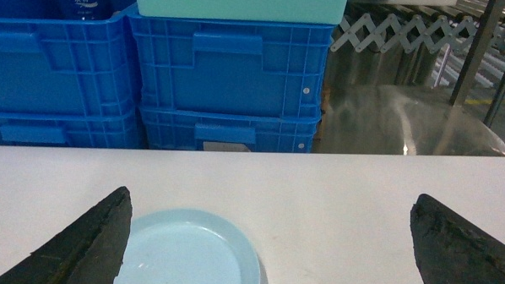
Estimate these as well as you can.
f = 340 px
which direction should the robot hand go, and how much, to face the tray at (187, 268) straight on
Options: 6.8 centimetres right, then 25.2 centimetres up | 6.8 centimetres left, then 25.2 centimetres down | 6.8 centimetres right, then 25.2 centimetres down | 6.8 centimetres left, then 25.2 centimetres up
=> 6.8 centimetres left, then 25.2 centimetres down
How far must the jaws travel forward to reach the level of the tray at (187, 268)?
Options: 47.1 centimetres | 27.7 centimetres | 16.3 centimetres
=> 16.3 centimetres
